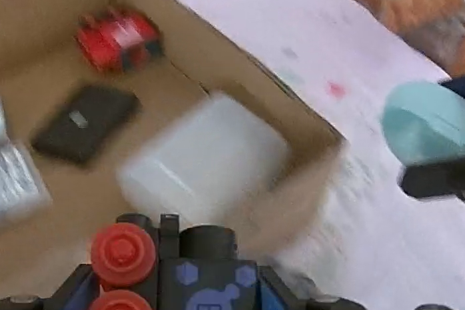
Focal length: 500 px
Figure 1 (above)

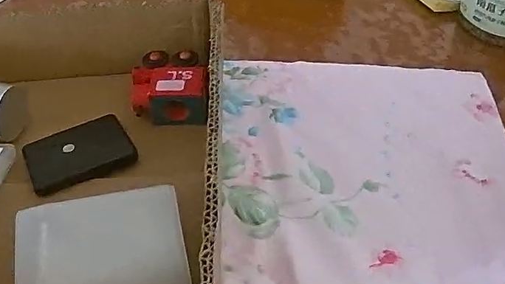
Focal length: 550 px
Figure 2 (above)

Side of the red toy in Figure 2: left.
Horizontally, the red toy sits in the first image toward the left.
